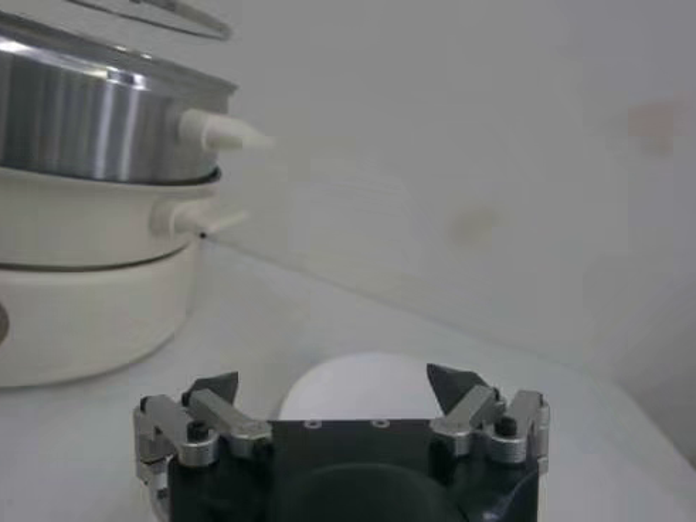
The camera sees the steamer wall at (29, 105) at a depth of 226 mm.
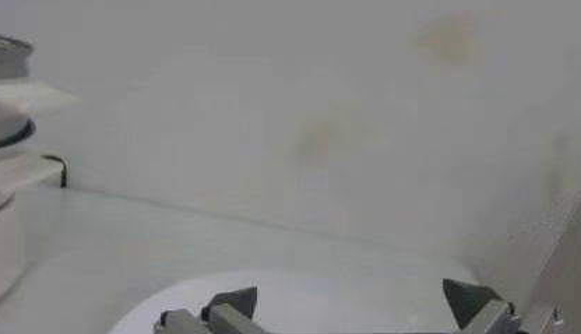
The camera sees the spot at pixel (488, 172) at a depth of 679 mm.
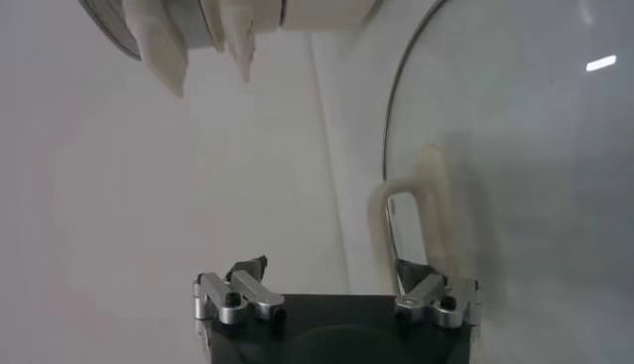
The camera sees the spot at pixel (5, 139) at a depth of 526 mm.
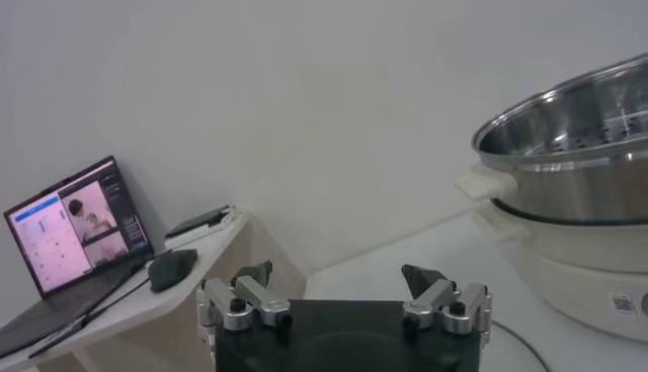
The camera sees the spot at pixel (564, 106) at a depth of 468 mm.
